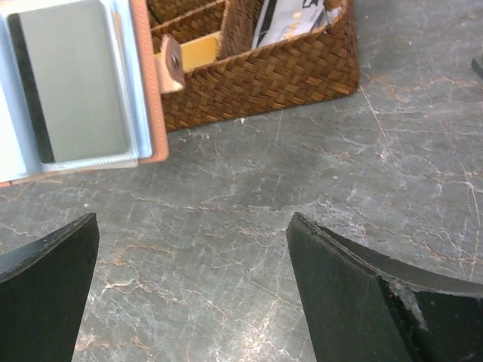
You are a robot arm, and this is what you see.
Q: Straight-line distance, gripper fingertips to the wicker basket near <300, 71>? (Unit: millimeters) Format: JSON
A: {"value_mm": 198}
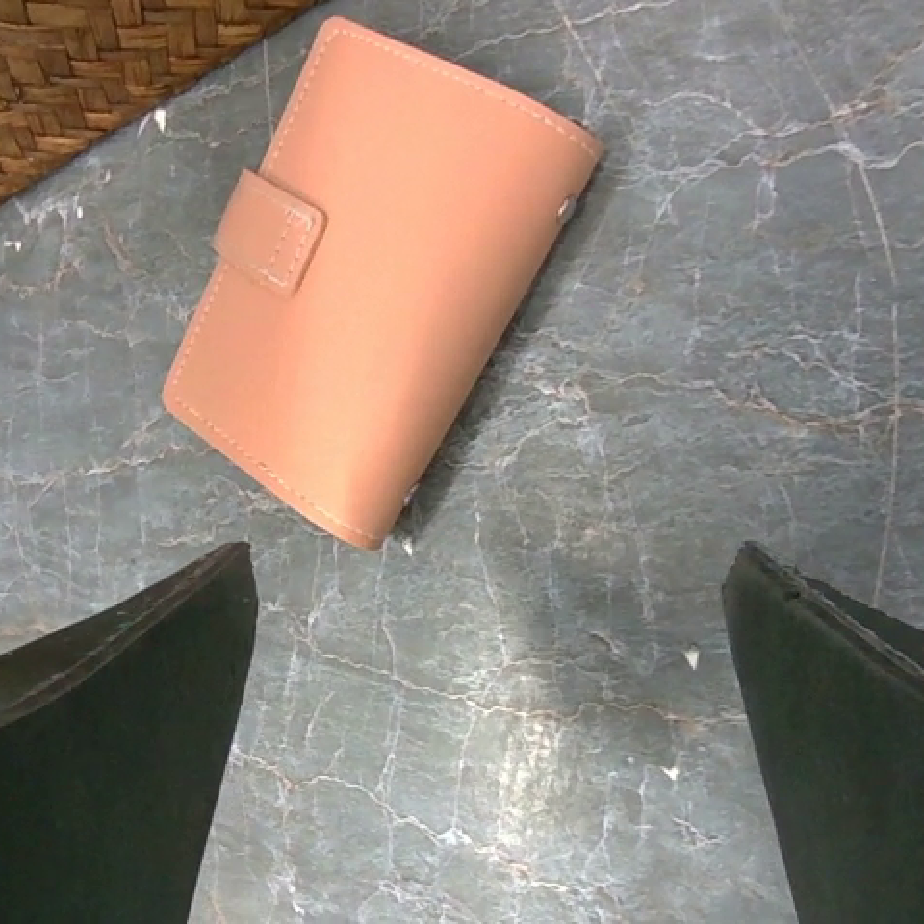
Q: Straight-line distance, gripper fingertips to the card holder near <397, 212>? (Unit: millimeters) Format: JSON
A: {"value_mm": 84}
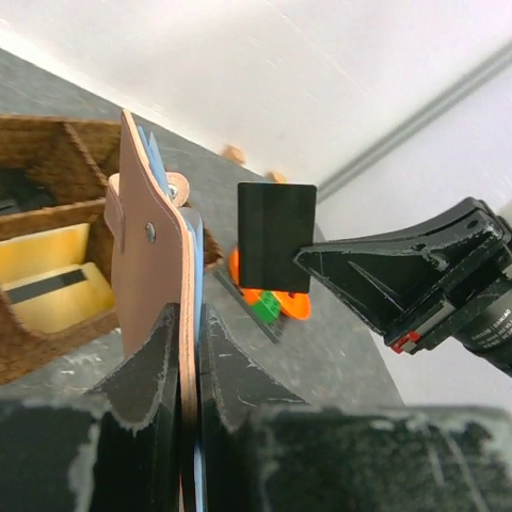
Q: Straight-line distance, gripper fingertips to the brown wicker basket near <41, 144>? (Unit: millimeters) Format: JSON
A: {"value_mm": 353}
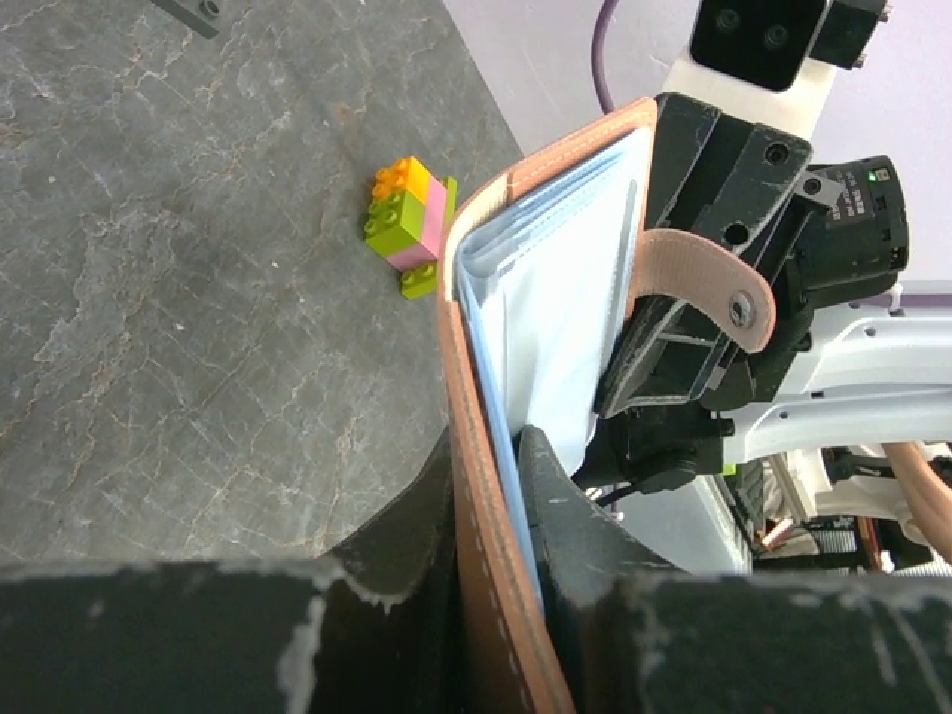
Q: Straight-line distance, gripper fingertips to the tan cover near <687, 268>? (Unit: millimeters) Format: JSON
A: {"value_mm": 69}
